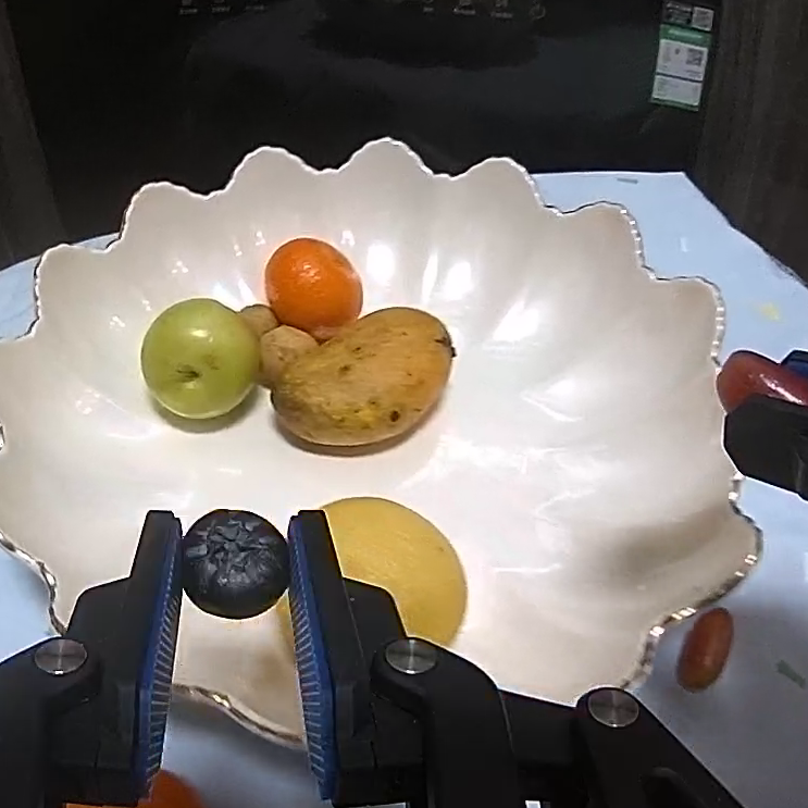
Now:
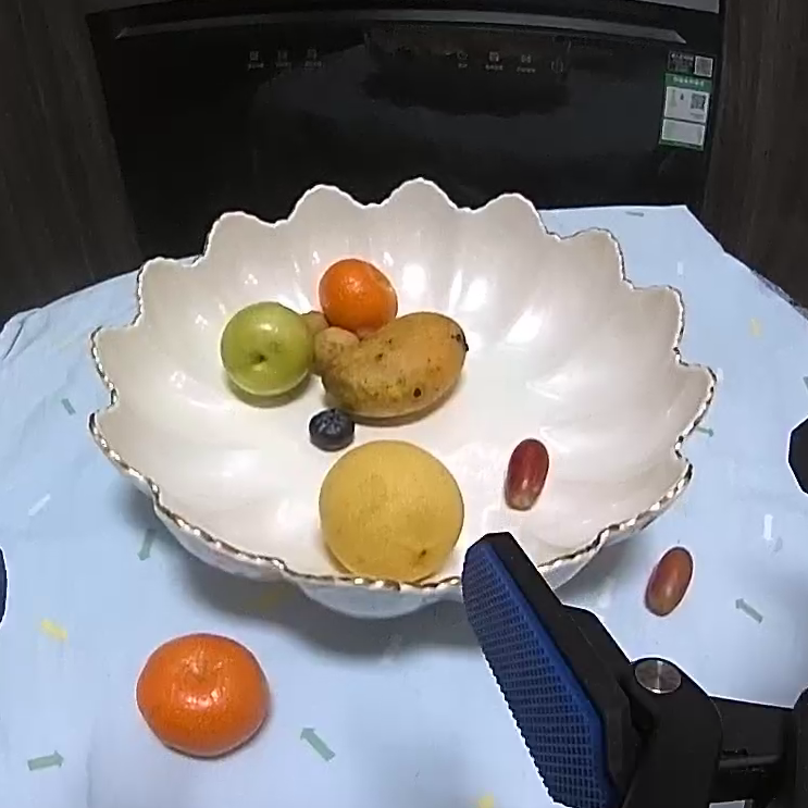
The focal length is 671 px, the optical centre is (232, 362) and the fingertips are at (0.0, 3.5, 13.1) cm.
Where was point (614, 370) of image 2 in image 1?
[637, 377]
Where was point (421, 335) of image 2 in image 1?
[397, 341]
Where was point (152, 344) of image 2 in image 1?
[54, 357]
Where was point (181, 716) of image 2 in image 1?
out of view
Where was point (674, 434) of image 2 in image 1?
[724, 467]
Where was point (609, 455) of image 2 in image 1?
[642, 488]
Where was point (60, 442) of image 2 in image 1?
out of view
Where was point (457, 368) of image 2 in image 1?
[442, 379]
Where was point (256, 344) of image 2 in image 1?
[185, 357]
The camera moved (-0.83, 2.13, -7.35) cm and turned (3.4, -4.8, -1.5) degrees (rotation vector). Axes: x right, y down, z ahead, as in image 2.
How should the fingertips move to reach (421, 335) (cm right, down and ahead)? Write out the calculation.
In image 1: (397, 341)
Lens distortion: small
Corrected for the turn = (397, 341) rotated by (-3.4, 4.8, 1.5) degrees = (458, 386)
Parallax in y = 386 - 335 = 51 px
Pixels from centre = 386 - 362 = 24 px
Depth = (focal length · move down - pixels from centre · move ahead) / parallax = (671 · 2.13 - 24 · (-7.35)) / 51 = (1429.23 - (-176.4)) / 51 = 1605.63 / 51 = 31.5 cm
Right of the camera ≈ 9.1 cm
Down from the camera ≈ -1.3 cm
From the fingertips = (right, down, depth) - fingertips = (9.1, -1.3, 31.5) - (0.0, 3.5, 13.1) = (9.1, -4.8, 18.4) cm
Between the fingers? no
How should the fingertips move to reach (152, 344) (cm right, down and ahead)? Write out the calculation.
In image 1: (54, 357)
Lens distortion: small
Corrected for the turn = (54, 357) rotated by (-3.4, 4.8, 1.5) degrees = (113, 393)
Parallax in y = 393 - 344 = 49 px
Pixels from centre = 393 - 362 = 31 px
Depth = (focal length · move down - pixels from centre · move ahead) / parallax = (671 · 2.13 - 31 · (-7.35)) / 49 = (1429.23 - (-227.85)) / 49 = 1657.08 / 49 = 33.8 cm
Right of the camera = (x - centre x) · depth / focal length = (152 - 232) · 33.8 / 671 = -4.0 cm
Down from the camera = (y - centre y) · depth / focal length = (344 - 362) · 33.8 / 671 = -0.9 cm
From the fingertips = (right, down, depth) - fingertips = (-4.0, -0.9, 33.8) - (0.0, 3.5, 13.1) = (-4.0, -4.4, 20.7) cm
Between the fingers? no
